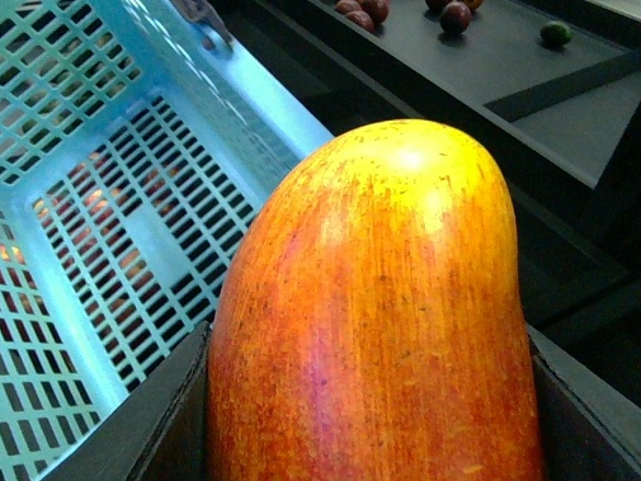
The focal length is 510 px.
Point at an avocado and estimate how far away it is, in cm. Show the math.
Location: (555, 33)
Edges: (540, 36), (571, 36)
Size in pixels = 571 - 540 = 31 px
Actual size ~ 7.6 cm
Distance = focal length * actual size / size in pixels = 510 * 7.6 / 31 = 125.0 cm
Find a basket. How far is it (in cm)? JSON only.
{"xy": [22, 114], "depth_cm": 48.1}
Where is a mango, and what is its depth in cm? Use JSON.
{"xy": [377, 331], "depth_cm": 7.1}
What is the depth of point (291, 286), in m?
0.076
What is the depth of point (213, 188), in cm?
46.0
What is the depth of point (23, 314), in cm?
41.1
